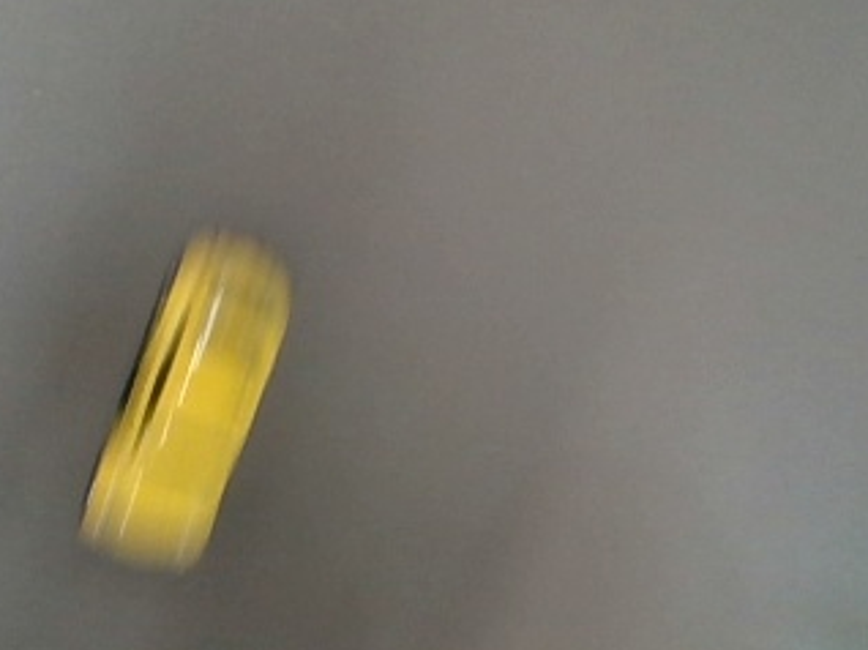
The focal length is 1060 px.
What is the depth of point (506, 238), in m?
0.442
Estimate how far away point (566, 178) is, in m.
0.446
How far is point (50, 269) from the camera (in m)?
0.380
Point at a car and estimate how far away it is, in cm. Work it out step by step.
Location: (189, 400)
Edges: (131, 560), (251, 240)
Size in pixels = √((251 − 131)² + (560 − 240)²) = 342 px
Physical size ≈ 13.1 cm
Depth = focal length × physical size ÷ size in pixels = 1060 × 13.1 ÷ 342 = 40.6 cm
